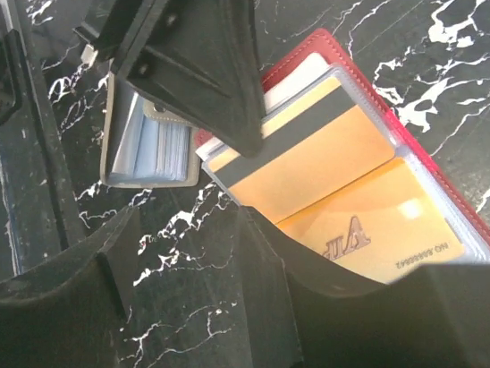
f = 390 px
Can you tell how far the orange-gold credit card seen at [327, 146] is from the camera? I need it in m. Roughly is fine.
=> 0.20 m
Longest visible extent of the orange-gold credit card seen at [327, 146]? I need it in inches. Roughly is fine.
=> 3 in
